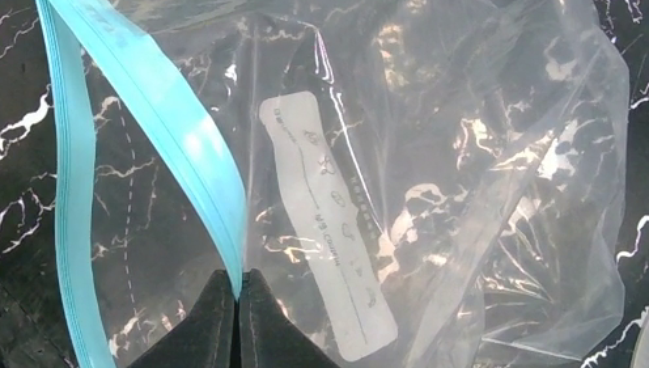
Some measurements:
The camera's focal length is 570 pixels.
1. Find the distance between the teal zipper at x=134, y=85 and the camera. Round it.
It's roughly 11 centimetres from the lens.
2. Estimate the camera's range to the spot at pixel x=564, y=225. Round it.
33 centimetres, roughly.
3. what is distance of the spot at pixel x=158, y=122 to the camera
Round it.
The depth is 11 centimetres.
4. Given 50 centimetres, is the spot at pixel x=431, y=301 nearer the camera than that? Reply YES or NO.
YES
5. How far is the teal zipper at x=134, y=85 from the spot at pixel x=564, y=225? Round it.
approx 28 centimetres
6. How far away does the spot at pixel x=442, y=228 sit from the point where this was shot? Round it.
Maybe 32 centimetres.
